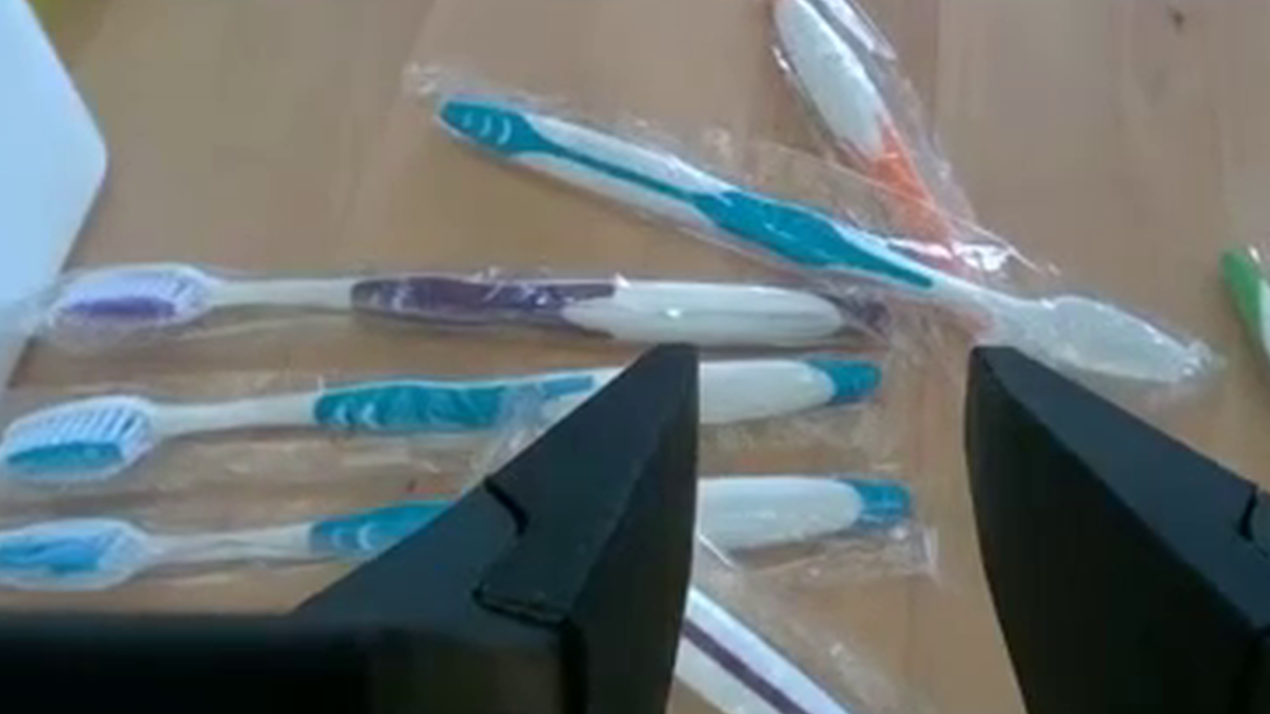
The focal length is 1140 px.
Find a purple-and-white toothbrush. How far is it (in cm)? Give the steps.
Position in the image: (134, 302)
Edge pixels: (47, 304), (879, 304)
Span in the image = 879 - 47 = 832 px
Physical span ~ 18.7 cm
Depth = focal length * physical span / span in the image = 1140 * 18.7 / 832 = 25.6 cm
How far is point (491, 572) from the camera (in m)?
0.063
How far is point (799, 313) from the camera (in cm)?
24.9
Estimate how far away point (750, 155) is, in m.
0.283
